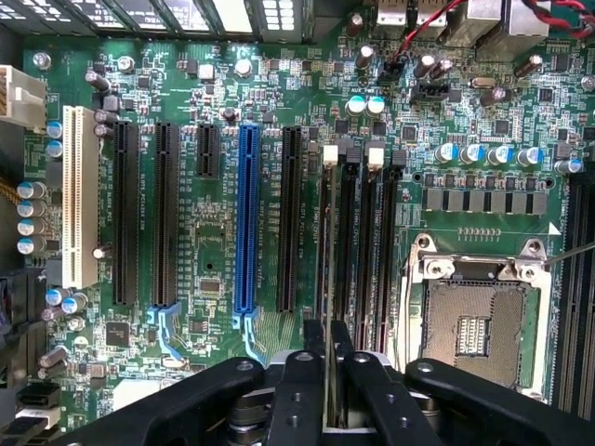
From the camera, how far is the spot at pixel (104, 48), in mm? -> 181
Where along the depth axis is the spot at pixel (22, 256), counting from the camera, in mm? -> 186
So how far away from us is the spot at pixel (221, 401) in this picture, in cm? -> 9.3
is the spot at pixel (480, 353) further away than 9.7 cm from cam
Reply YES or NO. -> YES
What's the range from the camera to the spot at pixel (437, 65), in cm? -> 17.2
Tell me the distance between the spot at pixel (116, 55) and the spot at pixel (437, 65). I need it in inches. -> 6.2
